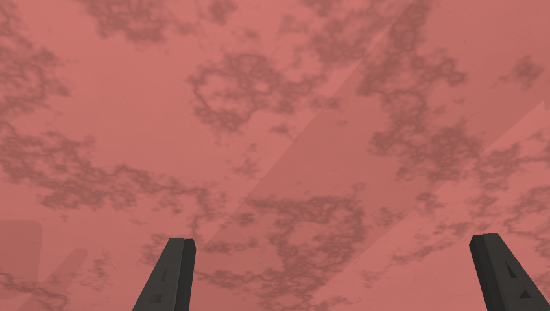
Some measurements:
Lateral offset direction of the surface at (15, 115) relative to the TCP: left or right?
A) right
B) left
B

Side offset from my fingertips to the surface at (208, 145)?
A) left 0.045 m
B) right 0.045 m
A

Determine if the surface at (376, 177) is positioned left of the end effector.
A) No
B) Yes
A

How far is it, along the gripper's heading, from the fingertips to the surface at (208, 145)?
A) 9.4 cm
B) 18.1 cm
A

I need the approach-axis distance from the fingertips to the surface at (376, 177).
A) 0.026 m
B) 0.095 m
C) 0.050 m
B

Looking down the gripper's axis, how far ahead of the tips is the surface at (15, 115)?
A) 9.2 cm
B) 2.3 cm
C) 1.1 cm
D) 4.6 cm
A

